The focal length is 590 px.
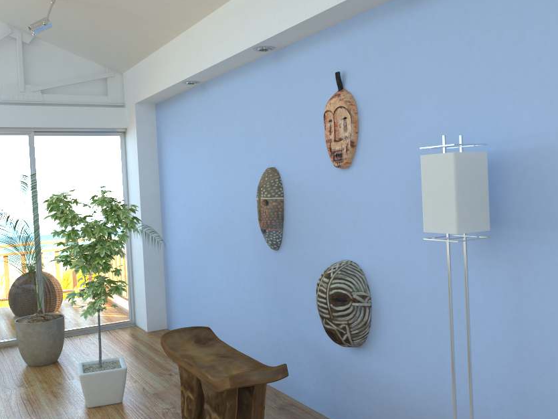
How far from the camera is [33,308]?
558 centimetres

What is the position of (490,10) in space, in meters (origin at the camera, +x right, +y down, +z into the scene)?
(0.82, -0.77, 2.28)

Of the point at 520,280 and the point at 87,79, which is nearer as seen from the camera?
the point at 520,280

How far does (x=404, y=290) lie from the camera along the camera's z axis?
111 inches

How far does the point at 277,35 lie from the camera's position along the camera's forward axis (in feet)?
10.9

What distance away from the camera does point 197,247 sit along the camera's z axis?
503 centimetres

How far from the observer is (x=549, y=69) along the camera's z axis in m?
2.08

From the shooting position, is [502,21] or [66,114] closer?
[502,21]

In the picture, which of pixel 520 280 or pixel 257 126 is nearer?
pixel 520 280

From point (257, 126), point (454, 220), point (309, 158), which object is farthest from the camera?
point (257, 126)

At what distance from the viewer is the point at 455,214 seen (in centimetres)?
218

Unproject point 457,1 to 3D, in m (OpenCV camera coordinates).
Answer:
(0.73, -0.85, 2.42)

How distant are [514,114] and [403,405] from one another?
1.48m

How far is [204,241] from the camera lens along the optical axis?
490 centimetres

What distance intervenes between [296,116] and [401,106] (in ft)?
3.03

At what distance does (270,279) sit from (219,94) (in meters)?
1.48

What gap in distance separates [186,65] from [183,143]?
87cm

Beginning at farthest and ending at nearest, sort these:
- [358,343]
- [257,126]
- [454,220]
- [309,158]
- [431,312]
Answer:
[257,126] > [309,158] > [358,343] > [431,312] > [454,220]

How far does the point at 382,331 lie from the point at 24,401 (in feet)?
8.24

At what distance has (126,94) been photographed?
5.89m

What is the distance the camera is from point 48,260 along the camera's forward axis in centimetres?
569

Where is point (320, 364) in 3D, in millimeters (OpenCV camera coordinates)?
(245, 906, 3487)

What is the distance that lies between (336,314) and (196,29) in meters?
2.38
